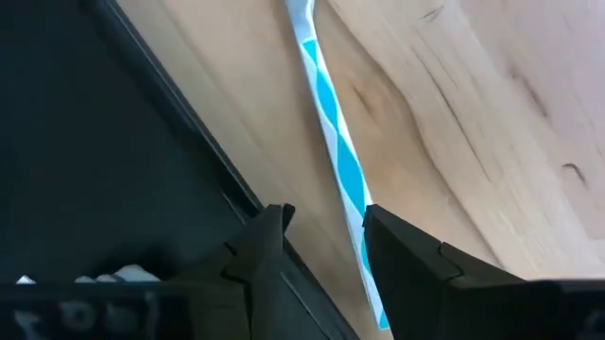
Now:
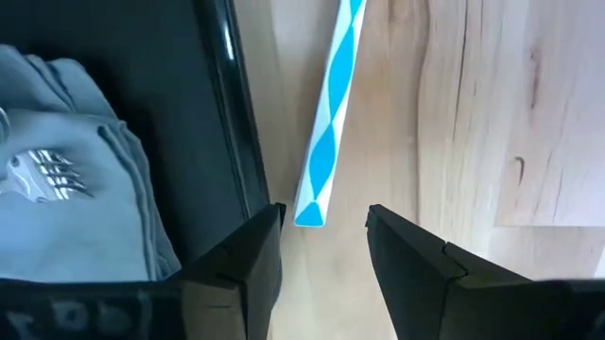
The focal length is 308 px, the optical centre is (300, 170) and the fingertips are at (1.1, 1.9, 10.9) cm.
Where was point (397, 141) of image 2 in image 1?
[437, 204]
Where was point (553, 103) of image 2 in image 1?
[564, 104]
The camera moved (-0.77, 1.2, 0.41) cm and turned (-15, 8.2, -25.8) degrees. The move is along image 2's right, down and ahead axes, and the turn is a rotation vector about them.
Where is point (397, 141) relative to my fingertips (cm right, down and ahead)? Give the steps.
Same point in image 1: (437, 204)
Lens distortion: small
Without the rotation = (437, 204) rotated by (15, -8.2, 25.8) degrees = (377, 169)
Disparity in y = 169 − 141 = 28 px
Pixels from centre = 169 − 170 = -1 px
Depth = (focal length × move down − pixels from centre × move ahead) / disparity = (308 × 1.2 − (-1) × 0.41) / 28 = (369.6 − (-0.41)) / 28 = 370.01 / 28 = 13.2 cm
Right of the camera = (x − centre x) × depth / focal length = (397 − 300) × 13.2 / 308 = 4.2 cm
Down from the camera = (y − centre y) × depth / focal length = (141 − 170) × 13.2 / 308 = -1.2 cm
From the fingertips = (right, down, depth) − fingertips = (4.2, -1.2, 13.2) − (1.1, 1.9, 10.9) = (3.1, -3.1, 2.3) cm
Would the fingertips close on that exact spot? no
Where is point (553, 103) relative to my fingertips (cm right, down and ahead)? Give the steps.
Same point in image 1: (564, 104)
Lens distortion: small
Without the rotation = (564, 104) rotated by (15, -8.2, 25.8) degrees = (524, 137)
Disparity in y = 137 − 103 = 34 px
Pixels from centre = 137 − 170 = -33 px
Depth = (focal length × move down − pixels from centre × move ahead) / disparity = (308 × 1.2 − (-33) × 0.41) / 34 = (369.6 − (-13.53)) / 34 = 383.13 / 34 = 11.3 cm
Right of the camera = (x − centre x) × depth / focal length = (553 − 300) × 11.3 / 308 = 9.3 cm
Down from the camera = (y − centre y) × depth / focal length = (103 − 170) × 11.3 / 308 = -2.5 cm
From the fingertips = (right, down, depth) − fingertips = (9.3, -2.5, 11.3) − (1.1, 1.9, 10.9) = (8.2, -4.4, 0.4) cm
Would the fingertips close on that exact spot? no
